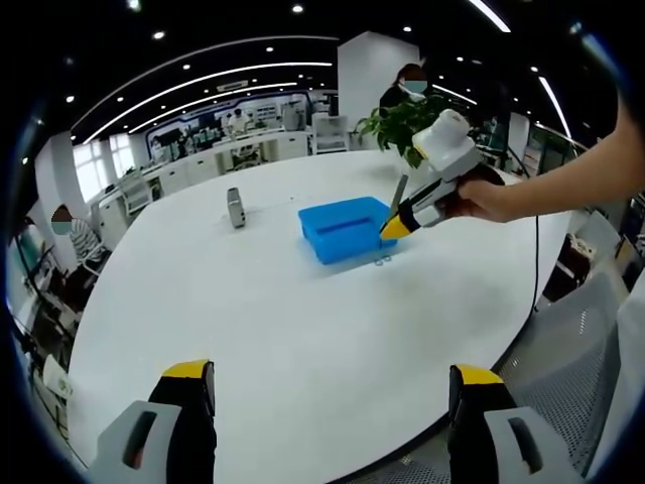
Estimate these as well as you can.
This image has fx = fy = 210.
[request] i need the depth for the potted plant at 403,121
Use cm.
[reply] From where the picture was taken, the potted plant at 403,121 is about 54.8 cm away.
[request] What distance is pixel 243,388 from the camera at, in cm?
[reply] In this image, the depth of pixel 243,388 is roughly 18.9 cm.
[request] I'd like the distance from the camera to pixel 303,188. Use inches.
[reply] Along the camera's viewing axis, pixel 303,188 is 24.9 in out.
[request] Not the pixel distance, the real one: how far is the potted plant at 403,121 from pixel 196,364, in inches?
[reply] A string stretched from the potted plant at 403,121 to pixel 196,364 would measure 29.3 in.
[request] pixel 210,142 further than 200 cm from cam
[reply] Yes
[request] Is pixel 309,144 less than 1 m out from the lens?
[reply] No
